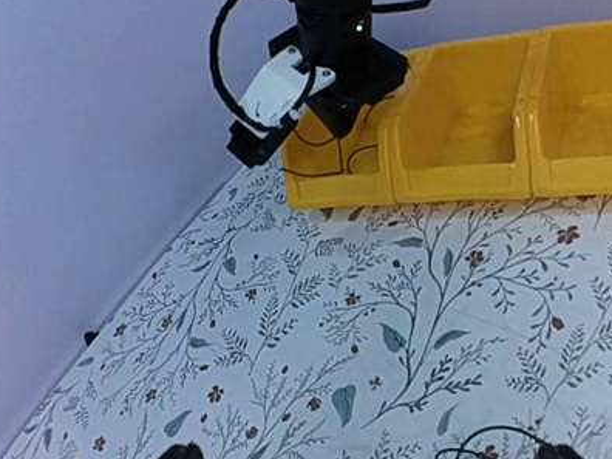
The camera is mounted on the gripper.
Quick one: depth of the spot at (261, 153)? About 39.4 centimetres
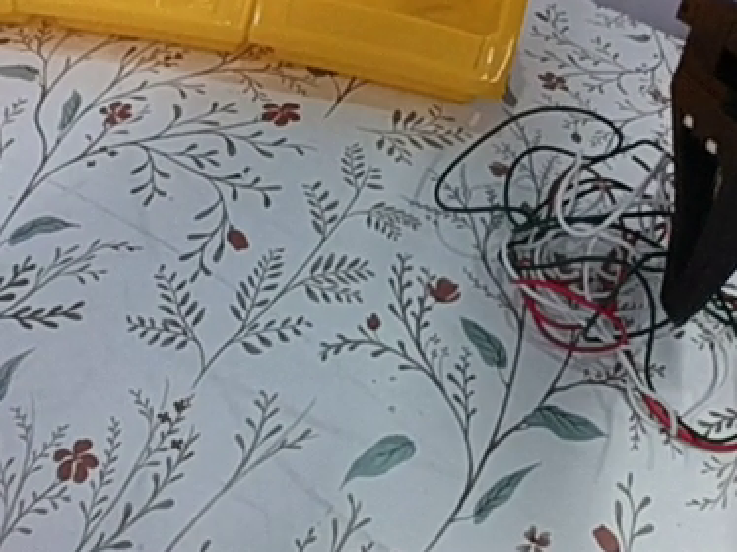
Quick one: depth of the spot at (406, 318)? About 24.0 centimetres
